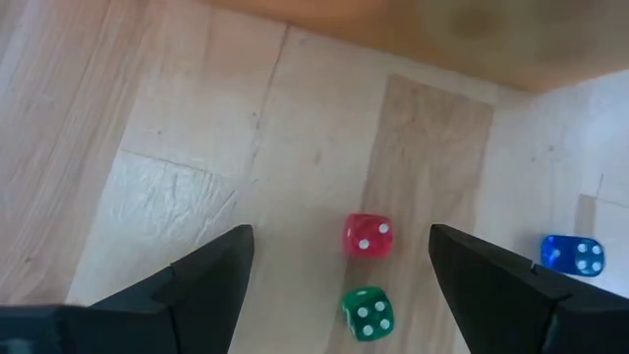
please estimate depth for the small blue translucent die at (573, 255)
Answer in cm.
11.4 centimeters
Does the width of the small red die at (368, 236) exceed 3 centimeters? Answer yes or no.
No
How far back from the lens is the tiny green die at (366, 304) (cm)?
10.2 centimeters
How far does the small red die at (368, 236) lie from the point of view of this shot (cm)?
10.3 centimeters
